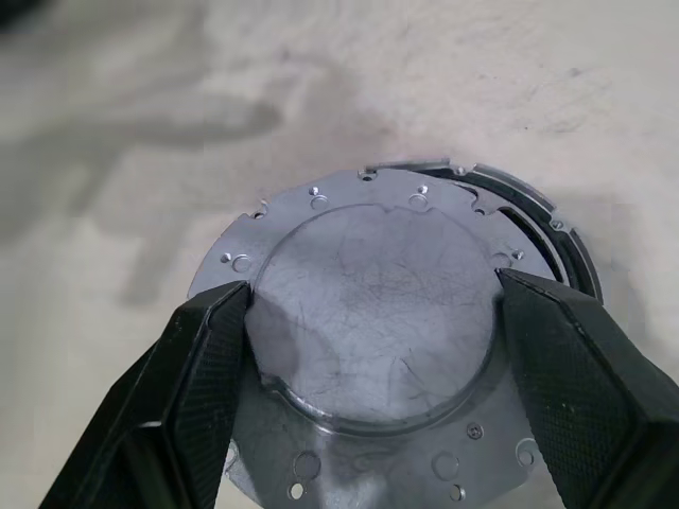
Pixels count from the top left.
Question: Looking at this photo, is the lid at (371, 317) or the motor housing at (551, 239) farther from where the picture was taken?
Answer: motor housing

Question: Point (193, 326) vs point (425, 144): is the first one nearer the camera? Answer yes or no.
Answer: yes

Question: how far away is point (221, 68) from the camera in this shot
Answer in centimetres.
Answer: 21.7

